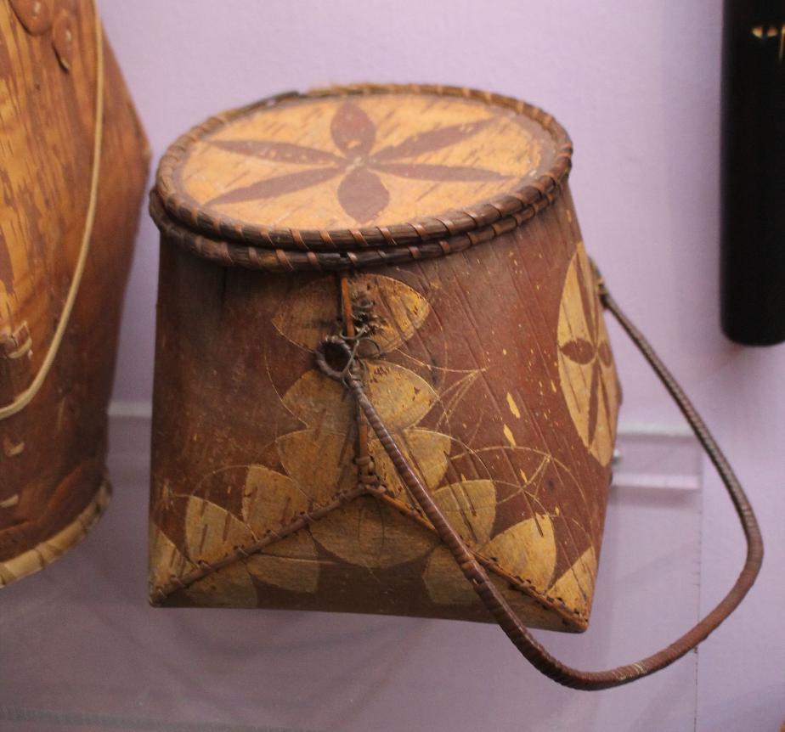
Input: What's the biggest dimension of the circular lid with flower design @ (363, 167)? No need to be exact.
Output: 18 cm
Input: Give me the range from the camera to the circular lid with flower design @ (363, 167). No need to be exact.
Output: 71 cm
